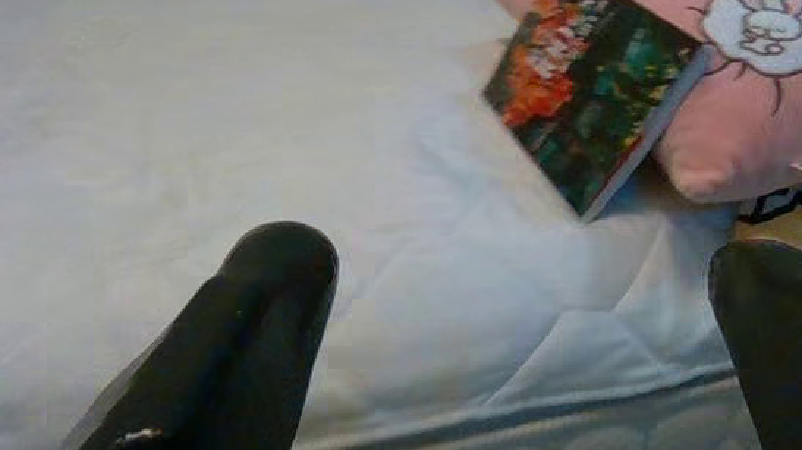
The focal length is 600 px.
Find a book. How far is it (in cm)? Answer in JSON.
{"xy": [588, 87], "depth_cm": 44.1}
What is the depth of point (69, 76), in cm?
63.2
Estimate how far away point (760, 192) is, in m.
0.377
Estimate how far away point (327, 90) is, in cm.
59.7
